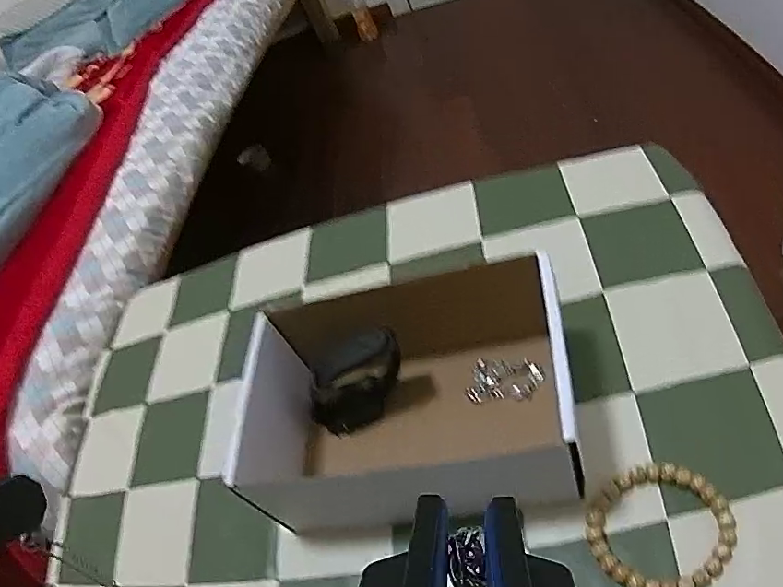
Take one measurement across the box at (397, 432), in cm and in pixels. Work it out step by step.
Real span ≈ 13.9 cm
Endpoints: (378, 288), (409, 522)
Apparent span = √((409 − 378)² + (522 − 288)²) = 236 px
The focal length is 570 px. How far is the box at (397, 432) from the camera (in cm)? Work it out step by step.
Depth = focal length × real span ÷ apparent span = 570 × 13.9 ÷ 236 = 33.6 cm
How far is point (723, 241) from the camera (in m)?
0.377
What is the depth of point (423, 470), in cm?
26.2
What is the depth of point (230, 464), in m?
0.285
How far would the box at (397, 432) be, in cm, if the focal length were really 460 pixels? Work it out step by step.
Depth = focal length × real span ÷ apparent span = 460 × 13.9 ÷ 236 = 27.1 cm
